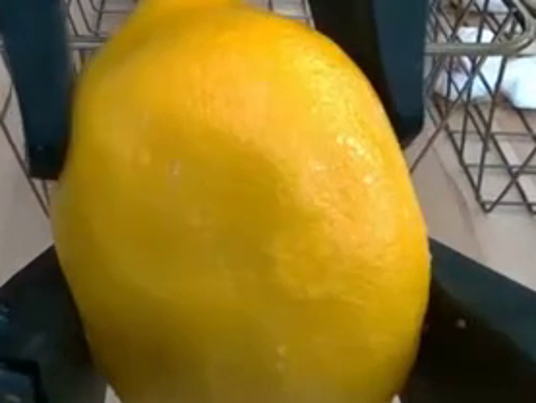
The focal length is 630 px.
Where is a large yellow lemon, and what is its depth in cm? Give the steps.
Position in the image: (240, 231)
Opposite edges: (74, 109), (407, 369)
Apparent span = √((407 − 74)² + (369 − 109)²) = 422 px
True span ≈ 5.1 cm
Distance = focal length × true span / apparent span = 630 × 5.1 / 422 = 7.6 cm
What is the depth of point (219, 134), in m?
0.071
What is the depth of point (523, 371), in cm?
6.2
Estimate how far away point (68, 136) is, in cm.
7.9
